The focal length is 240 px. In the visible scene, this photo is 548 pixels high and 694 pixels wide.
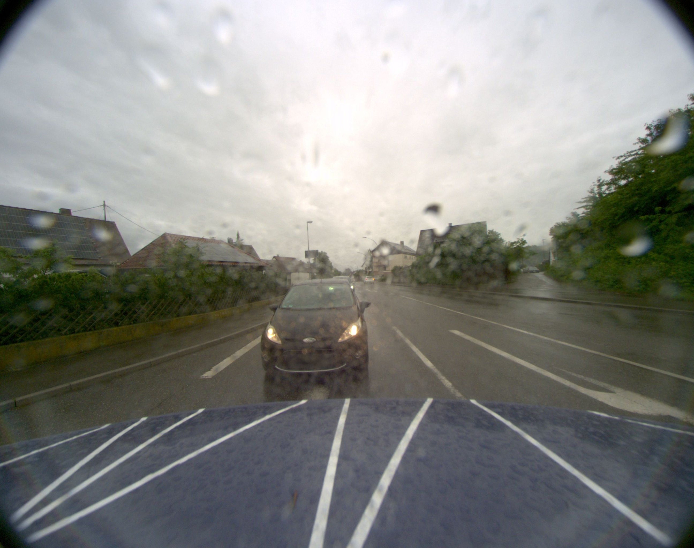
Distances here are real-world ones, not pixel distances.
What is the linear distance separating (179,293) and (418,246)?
37276mm

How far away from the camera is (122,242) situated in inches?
979

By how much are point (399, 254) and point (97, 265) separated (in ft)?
194

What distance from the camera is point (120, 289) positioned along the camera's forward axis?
605cm

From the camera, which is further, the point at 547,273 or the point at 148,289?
the point at 547,273

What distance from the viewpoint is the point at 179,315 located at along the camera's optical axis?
289 inches

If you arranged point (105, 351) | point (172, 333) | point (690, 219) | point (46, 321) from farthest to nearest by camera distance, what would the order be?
point (690, 219), point (172, 333), point (105, 351), point (46, 321)

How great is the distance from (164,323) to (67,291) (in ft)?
7.06

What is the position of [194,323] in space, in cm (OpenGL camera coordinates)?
(-483, -146, -766)

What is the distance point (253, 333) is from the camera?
23.6 feet

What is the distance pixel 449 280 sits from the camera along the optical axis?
76.7 ft

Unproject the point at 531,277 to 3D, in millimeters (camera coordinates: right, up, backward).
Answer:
(18241, -124, -24243)

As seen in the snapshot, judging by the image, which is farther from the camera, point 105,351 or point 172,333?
point 172,333

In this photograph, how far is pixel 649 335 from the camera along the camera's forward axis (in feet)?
18.8

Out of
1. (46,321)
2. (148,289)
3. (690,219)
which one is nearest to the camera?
(46,321)

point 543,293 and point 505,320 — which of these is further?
point 543,293

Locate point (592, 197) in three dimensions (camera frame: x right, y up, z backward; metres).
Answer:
(15.23, 4.92, -15.23)

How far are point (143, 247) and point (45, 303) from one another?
15.9 metres

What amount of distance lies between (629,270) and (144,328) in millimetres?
19887

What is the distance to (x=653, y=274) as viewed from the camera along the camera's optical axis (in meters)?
10.4

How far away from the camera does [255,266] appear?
19.7 meters

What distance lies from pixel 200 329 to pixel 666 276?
705 inches

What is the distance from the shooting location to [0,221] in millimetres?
18769
